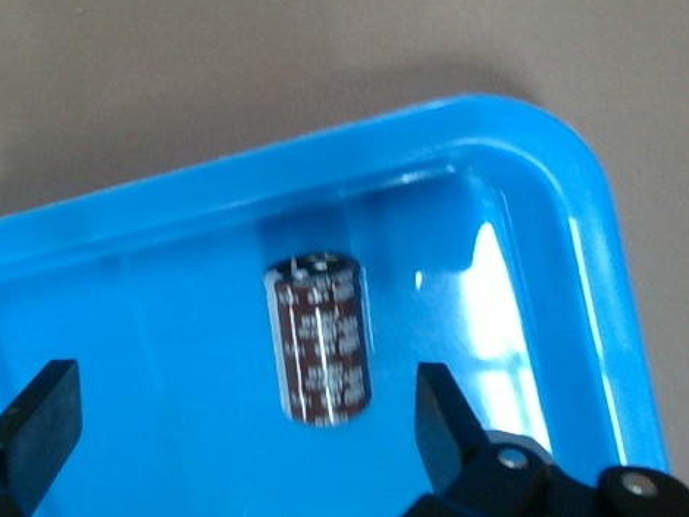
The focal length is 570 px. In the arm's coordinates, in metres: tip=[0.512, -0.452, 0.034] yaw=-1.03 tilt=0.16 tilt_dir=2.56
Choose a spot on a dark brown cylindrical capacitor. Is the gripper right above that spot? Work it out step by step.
Dark brown cylindrical capacitor: at (316, 312)
Where the gripper would land: (270, 337)
Gap right in the image ≈ 0.019 m
Gap up in the image ≈ 0.021 m
Image right, in the arm's axes = (cos(yaw), sin(yaw)) = (cos(-1.03), sin(-1.03)) = (0.515, -0.857)
Image up, in the arm's axes = (-sin(yaw), cos(yaw)) = (0.857, 0.515)
Move = gap right × image right + gap up × image up = 0.019 × (0.515, -0.857) + 0.021 × (0.857, 0.515) = (0.028, -0.005) m
New position = tip + move = (0.512, -0.452) + (0.028, -0.005) = (0.540, -0.457) m
Distance to move = √(0.028² + (-0.005)²) = 0.028 m
Lined up (within 0.02 m)? 0.028 ≥ 0.02, so no
